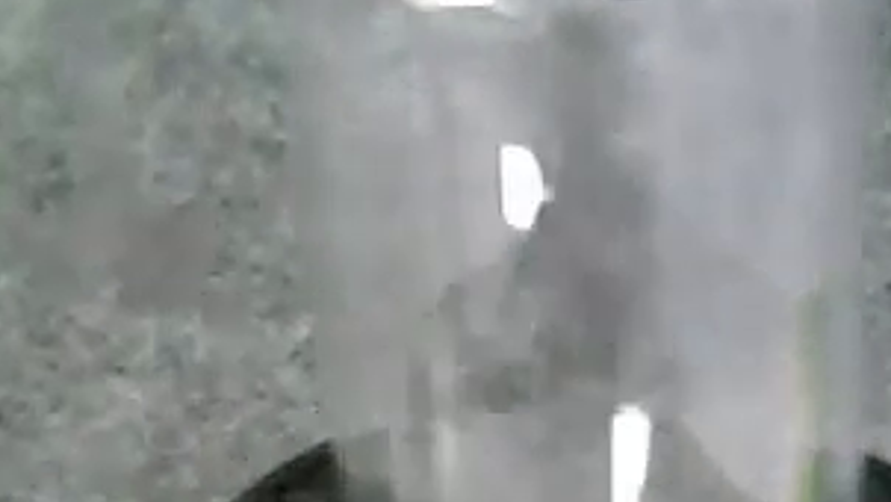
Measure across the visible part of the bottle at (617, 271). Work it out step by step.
Physical size ≈ 5.4 cm
Edge pixels: (311, 271), (860, 271)
Size in pixels = 860 − 311 = 549 px
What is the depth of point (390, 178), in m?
0.119
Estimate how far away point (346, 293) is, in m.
0.123
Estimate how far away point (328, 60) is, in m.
0.118
